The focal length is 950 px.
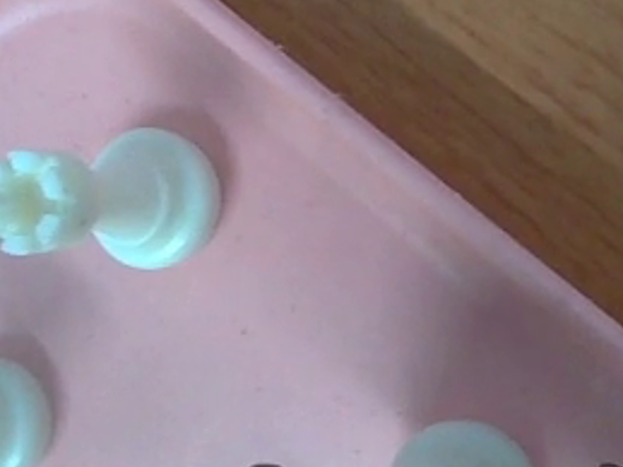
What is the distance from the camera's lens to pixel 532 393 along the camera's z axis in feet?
0.353

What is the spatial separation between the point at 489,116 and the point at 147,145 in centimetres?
4.3

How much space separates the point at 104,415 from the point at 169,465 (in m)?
0.012

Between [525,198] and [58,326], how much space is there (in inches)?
2.64

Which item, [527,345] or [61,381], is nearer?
[527,345]

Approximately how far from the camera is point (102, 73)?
0.130 m

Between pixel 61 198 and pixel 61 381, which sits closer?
pixel 61 198

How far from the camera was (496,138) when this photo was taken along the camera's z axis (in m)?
0.110

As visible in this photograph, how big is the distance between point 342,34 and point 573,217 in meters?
0.037

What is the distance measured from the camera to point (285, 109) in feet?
0.382

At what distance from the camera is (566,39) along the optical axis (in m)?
0.106

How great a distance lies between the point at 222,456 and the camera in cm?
12.6

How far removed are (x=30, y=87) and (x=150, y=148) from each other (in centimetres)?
2.5

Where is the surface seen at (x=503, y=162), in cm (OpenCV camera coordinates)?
(2.3, -0.8, 11.0)

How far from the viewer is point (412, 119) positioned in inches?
4.51

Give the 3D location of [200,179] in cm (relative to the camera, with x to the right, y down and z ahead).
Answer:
(-1.3, -0.7, 12.0)

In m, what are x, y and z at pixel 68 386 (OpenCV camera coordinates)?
(-0.033, 0.021, 0.135)

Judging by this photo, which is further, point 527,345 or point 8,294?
point 8,294

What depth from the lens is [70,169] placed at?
0.103 m

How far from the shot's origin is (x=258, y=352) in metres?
0.122

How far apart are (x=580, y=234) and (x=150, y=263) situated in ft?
0.174
